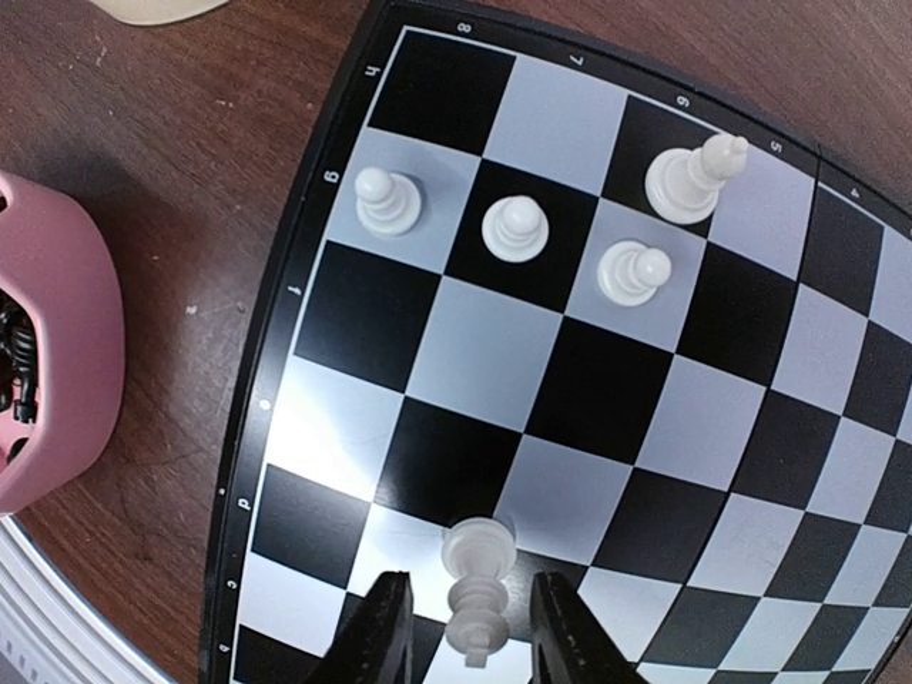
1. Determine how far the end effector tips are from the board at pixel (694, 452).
7.1 centimetres, roughly.
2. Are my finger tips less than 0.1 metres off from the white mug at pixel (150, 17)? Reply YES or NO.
NO.
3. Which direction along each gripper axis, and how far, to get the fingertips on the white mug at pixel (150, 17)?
Shift 12.1 centimetres left, 14.7 centimetres up and 10.4 centimetres forward.
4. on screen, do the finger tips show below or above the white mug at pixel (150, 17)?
The finger tips appear below the white mug at pixel (150, 17) in the photo.
